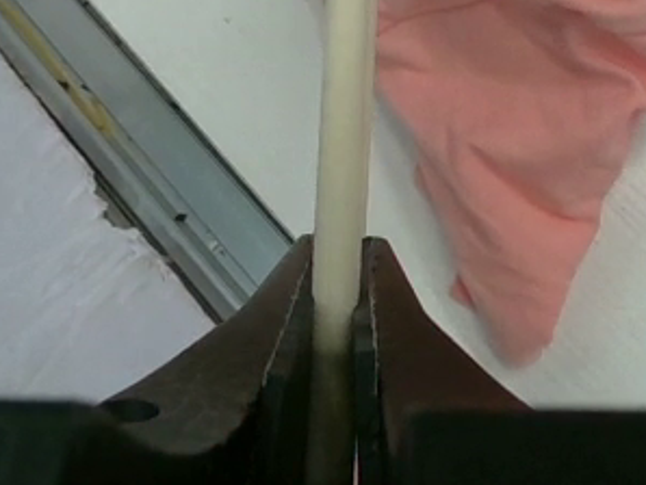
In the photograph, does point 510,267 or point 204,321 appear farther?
point 204,321

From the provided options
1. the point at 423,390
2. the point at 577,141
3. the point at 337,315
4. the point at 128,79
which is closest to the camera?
the point at 423,390

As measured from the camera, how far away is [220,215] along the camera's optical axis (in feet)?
1.085

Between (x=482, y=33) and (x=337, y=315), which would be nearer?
(x=337, y=315)

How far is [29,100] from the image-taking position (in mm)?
351

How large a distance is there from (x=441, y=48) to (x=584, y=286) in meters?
0.095

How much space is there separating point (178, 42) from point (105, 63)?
0.119 feet

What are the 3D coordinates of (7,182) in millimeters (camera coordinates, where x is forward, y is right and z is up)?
(351, -127, 25)

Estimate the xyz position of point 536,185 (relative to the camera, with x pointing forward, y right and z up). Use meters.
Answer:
(0.257, 0.066, 0.018)

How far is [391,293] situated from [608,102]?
14.9 cm

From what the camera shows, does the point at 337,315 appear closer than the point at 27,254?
Yes

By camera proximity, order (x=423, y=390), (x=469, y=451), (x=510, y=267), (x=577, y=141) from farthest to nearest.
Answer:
(x=510, y=267) > (x=577, y=141) > (x=423, y=390) > (x=469, y=451)

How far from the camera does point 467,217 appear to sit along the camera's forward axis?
268 mm

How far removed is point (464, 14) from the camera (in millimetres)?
259

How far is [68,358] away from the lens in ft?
1.110

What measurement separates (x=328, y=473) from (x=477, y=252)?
17.5 cm

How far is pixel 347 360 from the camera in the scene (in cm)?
11.1

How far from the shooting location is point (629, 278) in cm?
28.4

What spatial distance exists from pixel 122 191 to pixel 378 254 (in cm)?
22.8

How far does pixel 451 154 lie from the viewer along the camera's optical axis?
26.5 cm

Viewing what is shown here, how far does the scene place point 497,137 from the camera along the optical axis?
0.844 feet

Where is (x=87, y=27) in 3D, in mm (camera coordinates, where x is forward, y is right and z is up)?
(353, -98, 90)

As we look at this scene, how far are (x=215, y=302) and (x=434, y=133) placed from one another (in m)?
0.110
